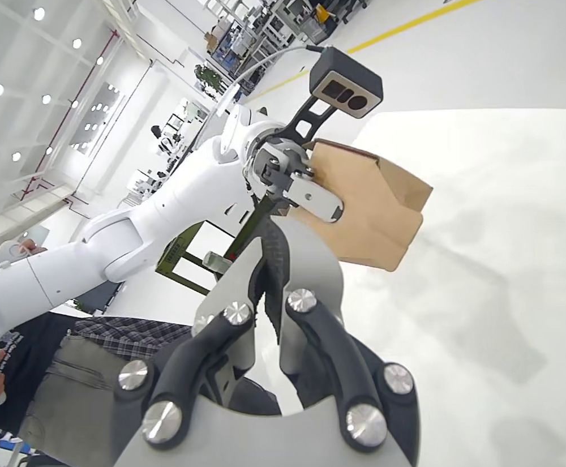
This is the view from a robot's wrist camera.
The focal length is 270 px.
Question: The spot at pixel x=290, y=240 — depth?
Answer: Estimated at 0.10 metres.

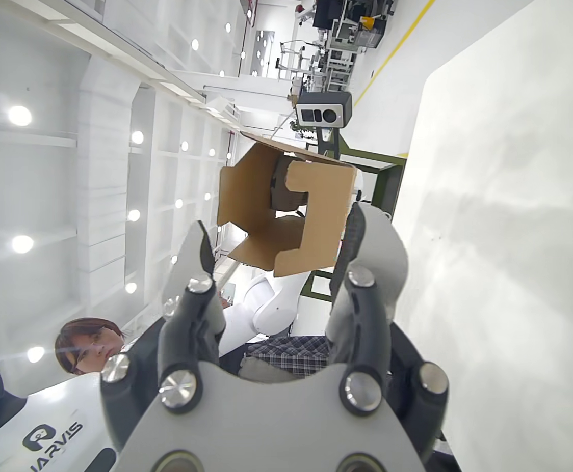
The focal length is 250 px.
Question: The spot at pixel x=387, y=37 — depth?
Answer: Estimated at 3.24 metres.

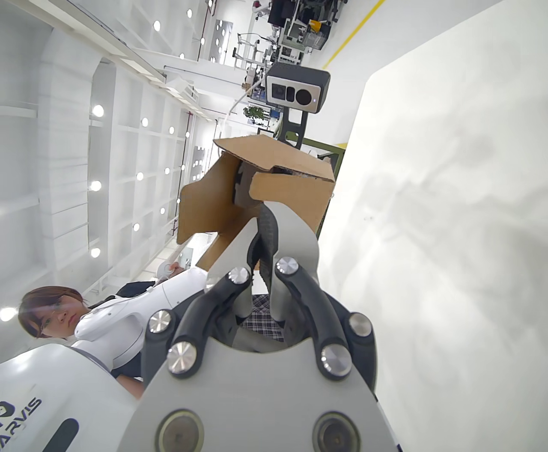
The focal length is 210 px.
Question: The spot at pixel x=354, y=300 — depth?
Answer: Estimated at 0.44 metres.

